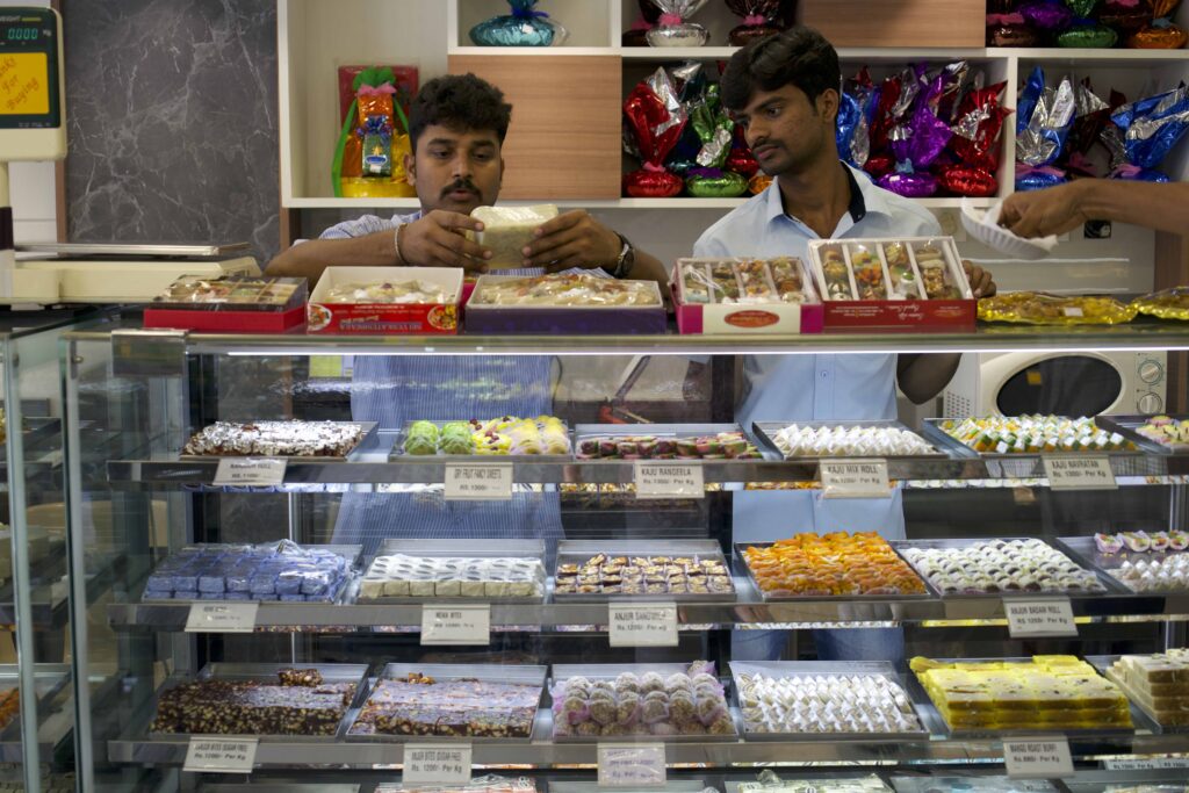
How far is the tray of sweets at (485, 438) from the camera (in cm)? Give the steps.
Edges: (402, 435), (570, 436)
Physical size ≈ 32.3 cm
Size in the image = √((570 - 402)² + (436 - 435)²) = 168 px
Focal length ≈ 1200 px
Distance = focal length × physical size / size in the image = 1200 × 32.3 / 168 = 230.7 cm
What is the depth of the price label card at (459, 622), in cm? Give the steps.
Edges: (420, 625), (490, 625)
Physical size ≈ 13.1 cm
Size in the image = 490 - 420 = 70 px
Distance = focal length × physical size / size in the image = 1200 × 13.1 / 70 = 224.6 cm
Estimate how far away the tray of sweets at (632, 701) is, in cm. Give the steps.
Edges: (551, 702), (726, 698)
Physical size ≈ 34.2 cm
Size in the image = √((726 - 551)² + (702 - 698)²) = 175 px
Distance = focal length × physical size / size in the image = 1200 × 34.2 / 175 = 234.5 cm
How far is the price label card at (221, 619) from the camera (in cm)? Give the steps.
Edges: (187, 617), (256, 617)
Physical size ≈ 13.1 cm
Size in the image = 256 - 187 = 69 px
Distance = focal length × physical size / size in the image = 1200 × 13.1 / 69 = 227.8 cm
